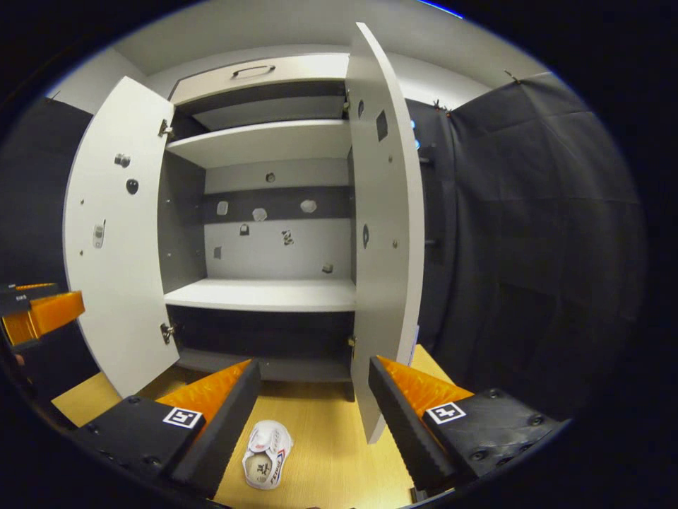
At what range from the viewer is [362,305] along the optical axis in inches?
14.71

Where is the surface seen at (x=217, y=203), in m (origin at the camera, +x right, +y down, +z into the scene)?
(-0.409, -0.201, 0.665)

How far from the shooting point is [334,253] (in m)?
0.71

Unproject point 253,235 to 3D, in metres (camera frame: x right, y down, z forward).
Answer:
(-0.277, -0.071, 0.688)

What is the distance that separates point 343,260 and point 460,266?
2.148 feet

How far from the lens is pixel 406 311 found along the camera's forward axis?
0.644ft

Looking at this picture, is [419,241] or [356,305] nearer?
[419,241]

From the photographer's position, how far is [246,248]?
691mm

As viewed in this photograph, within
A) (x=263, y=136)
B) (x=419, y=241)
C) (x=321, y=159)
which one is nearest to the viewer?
(x=419, y=241)

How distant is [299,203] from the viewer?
2.260 ft

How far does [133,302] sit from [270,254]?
455 millimetres

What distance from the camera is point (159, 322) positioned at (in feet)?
1.25

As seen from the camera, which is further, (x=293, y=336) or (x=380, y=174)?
(x=293, y=336)

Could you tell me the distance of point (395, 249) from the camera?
0.734ft

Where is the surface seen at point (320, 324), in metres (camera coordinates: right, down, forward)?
(-0.059, 0.273, 0.731)

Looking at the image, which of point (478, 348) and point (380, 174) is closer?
point (380, 174)

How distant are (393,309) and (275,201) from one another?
584 mm

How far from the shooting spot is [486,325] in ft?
2.60

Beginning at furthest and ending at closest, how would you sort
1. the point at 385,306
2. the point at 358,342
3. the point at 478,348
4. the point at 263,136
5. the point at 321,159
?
the point at 478,348 > the point at 321,159 > the point at 263,136 > the point at 358,342 > the point at 385,306

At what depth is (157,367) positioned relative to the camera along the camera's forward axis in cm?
32.8

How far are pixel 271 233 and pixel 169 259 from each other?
1.097 feet

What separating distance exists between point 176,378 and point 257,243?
23.25 inches

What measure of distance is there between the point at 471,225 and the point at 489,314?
1.522ft
